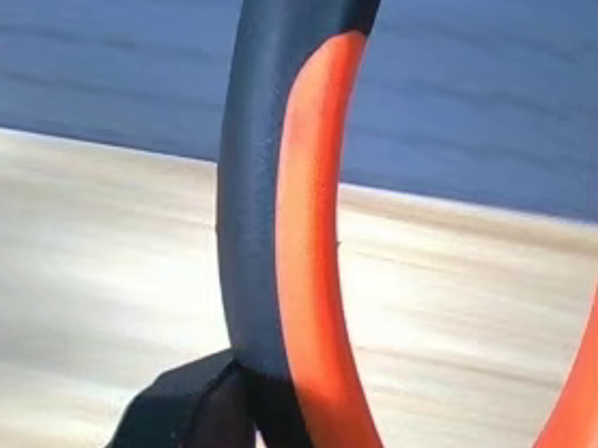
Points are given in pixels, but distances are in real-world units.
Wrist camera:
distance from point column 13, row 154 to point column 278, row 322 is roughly 287 mm
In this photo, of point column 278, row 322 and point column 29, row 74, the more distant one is point column 29, row 74.
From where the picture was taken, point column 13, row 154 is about 351 mm away.
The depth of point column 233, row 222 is 90 mm.
